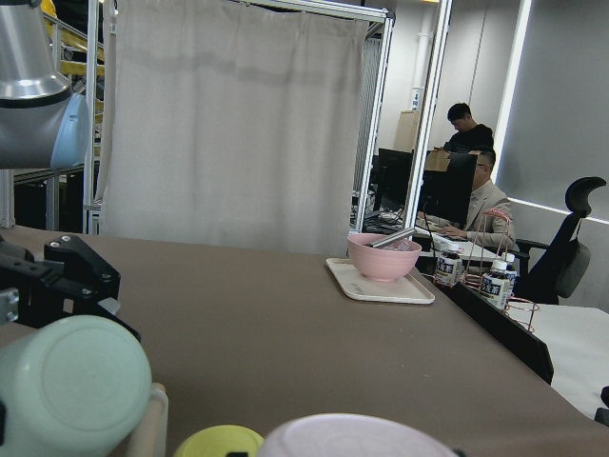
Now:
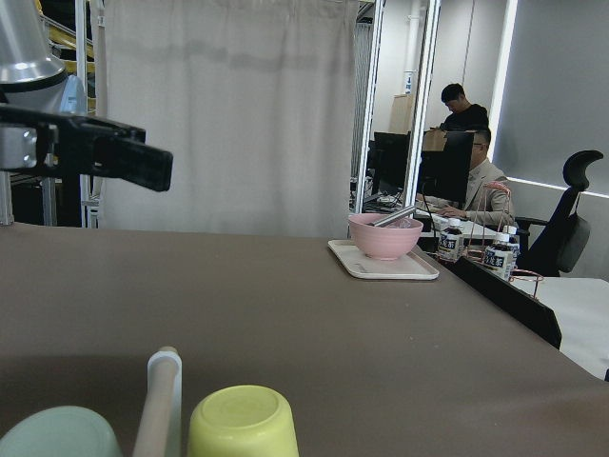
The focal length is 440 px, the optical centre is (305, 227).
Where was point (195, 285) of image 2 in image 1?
[190, 300]
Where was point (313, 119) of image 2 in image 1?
[318, 134]
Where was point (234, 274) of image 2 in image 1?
[230, 290]
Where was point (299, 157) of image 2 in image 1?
[302, 171]
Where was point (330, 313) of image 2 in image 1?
[323, 336]
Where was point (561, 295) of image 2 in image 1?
[558, 325]
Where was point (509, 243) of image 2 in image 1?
[506, 271]
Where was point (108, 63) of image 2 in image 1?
[118, 70]
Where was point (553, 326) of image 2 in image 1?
[545, 360]
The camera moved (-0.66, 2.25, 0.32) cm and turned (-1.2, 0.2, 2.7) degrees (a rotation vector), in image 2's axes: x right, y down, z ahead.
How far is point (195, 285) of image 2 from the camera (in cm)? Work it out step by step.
Match in image 1: (190, 300)
Lens distortion: small
Corrected for the turn = (190, 300) rotated by (1.2, -0.2, -2.7) degrees = (192, 296)
Shift in y = 296 − 285 = 11 px
Pixels from centre = 296 − 227 = 69 px
Depth = (focal length × move down − pixels from centre × move ahead) ÷ shift = (440 × 2.25 − 69 × 0.32) ÷ 11 = (990 − 22.08) ÷ 11 = 967.92 ÷ 11 = 88.0 cm
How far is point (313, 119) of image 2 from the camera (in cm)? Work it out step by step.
Match in image 1: (318, 134)
Lens distortion: small
Corrected for the turn = (318, 134) rotated by (1.2, -0.2, -2.7) degrees = (312, 124)
Shift in y = 124 − 119 = 5 px, too small to triangulate
Estimated depth ≈ 191.6 cm
